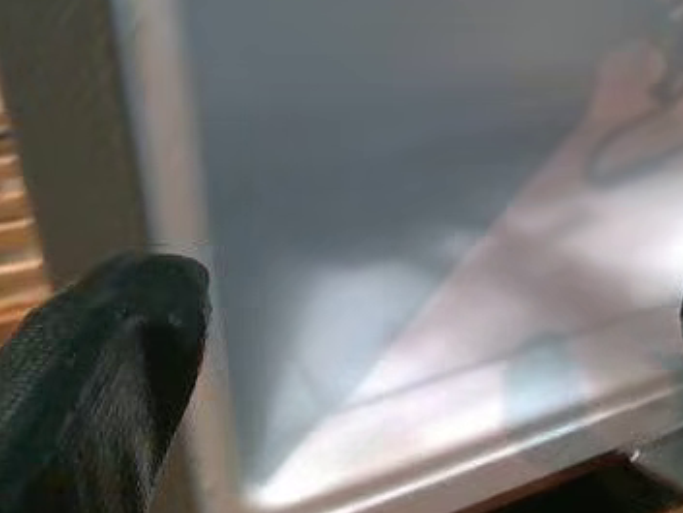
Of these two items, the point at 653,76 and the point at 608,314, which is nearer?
the point at 608,314

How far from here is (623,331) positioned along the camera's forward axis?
301 millimetres

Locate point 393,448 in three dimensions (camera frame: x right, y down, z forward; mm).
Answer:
(17, 62, 259)

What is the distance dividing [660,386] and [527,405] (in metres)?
0.05

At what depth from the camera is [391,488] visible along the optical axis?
25.5cm

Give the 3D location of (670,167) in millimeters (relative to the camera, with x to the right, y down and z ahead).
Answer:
(170, -46, 395)

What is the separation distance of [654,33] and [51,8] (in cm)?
38.4

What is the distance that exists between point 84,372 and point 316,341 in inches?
9.04

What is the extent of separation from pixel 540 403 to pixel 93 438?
226mm

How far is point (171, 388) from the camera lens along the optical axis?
8.9 cm

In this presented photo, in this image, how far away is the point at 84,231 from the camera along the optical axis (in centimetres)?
15.8

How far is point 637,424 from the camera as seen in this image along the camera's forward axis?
28.3cm

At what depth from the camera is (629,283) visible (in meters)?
0.32

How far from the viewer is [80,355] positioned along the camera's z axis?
0.07 meters

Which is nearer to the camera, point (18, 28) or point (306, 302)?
point (18, 28)

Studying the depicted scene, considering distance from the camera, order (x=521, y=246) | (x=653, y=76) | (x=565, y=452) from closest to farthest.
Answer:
(x=565, y=452) < (x=521, y=246) < (x=653, y=76)

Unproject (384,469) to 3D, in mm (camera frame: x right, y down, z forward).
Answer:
(14, 67, 253)

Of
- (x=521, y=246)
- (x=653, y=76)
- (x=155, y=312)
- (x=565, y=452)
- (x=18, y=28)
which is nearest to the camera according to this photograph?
(x=155, y=312)

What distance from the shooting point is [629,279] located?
325 mm

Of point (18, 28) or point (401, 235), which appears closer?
point (18, 28)

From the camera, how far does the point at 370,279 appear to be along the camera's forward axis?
32.6 cm

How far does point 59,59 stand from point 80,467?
0.09 metres

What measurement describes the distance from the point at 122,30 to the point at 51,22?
0.45 inches
